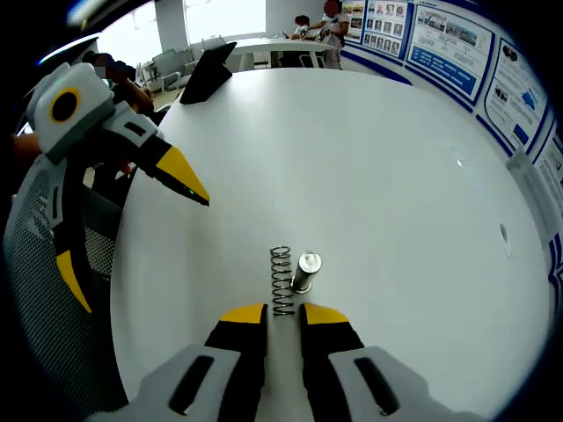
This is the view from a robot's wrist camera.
**The point at <435, 234> or the point at <391, 282>, farther from camera? Tell me briefly.**
Probably the point at <435, 234>.

**What is the depth value of the loose spring located at <281, 280>? Tell me briefly.**
It's 13.6 cm away.

**Please tell me the depth of the point at <189, 193> as seen from the camera. Tell me briefly.**
Maybe 11.2 cm.

**Give me the depth of the point at <281, 239>. Tell me briefly.**
Maybe 15.6 cm.

**what's the gap in depth from the point at <383, 231> to the point at <415, 148>
Tell me briefly.**
Roughly 7.9 cm.

**Estimate the distance between the camera and the point at <253, 271>. Tell me briefly.**
It's about 14.1 cm away.

**Any idea how far the point at <383, 231> is from the loose spring located at <281, 280>? Tell me briefly.**
approx 10.5 cm

